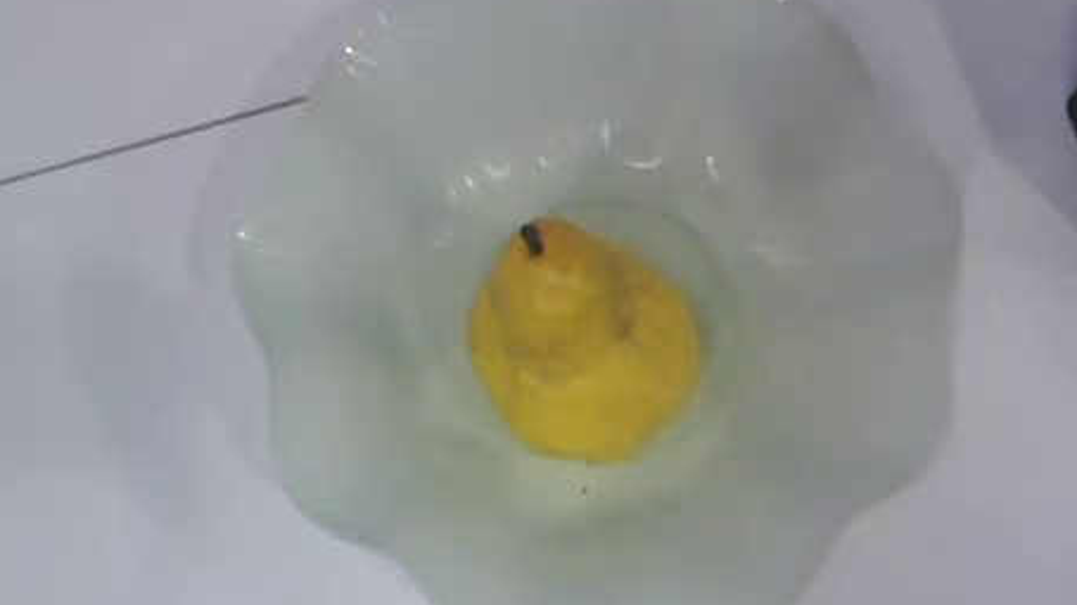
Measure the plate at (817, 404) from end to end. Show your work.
True size ≈ 20.8 cm
Endpoints: (318, 78), (876, 499)
Size in the image = sqrt((876 - 318)^2 + (499 - 78)^2) = 699 px
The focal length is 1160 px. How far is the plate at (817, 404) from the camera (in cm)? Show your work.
Distance from the camera = focal length * true size / size in the image = 1160 * 20.8 / 699 = 34.5 cm
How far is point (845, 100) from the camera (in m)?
0.359
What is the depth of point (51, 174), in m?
0.406
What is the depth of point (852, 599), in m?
0.388
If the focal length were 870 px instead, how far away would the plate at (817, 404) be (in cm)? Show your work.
Distance from the camera = focal length * true size / size in the image = 870 * 20.8 / 699 = 25.9 cm
